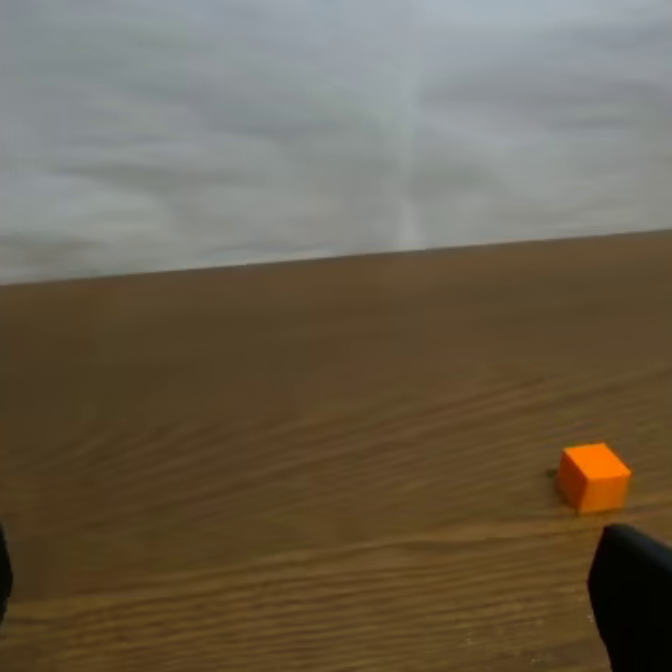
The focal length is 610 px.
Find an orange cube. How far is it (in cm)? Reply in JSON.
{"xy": [596, 475], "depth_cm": 32.7}
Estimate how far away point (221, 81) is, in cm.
55.8
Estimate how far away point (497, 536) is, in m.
0.32
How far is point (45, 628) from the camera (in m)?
0.28
